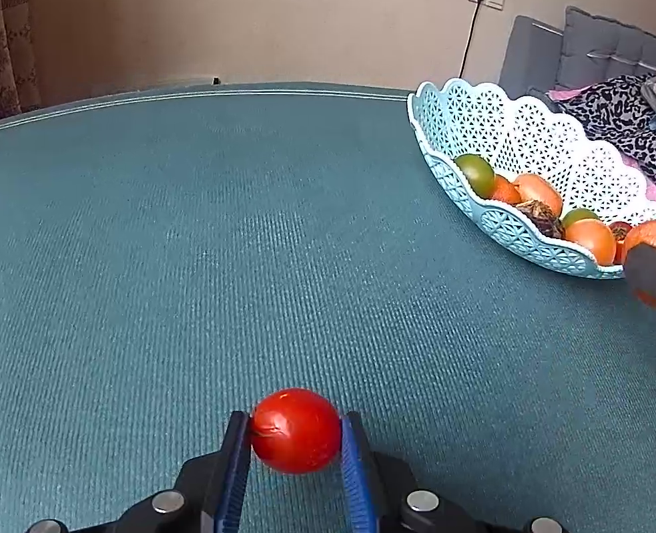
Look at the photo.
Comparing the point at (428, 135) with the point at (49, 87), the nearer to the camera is the point at (428, 135).
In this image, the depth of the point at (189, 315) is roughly 7.1 inches.
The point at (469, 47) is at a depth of 55.4 inches.
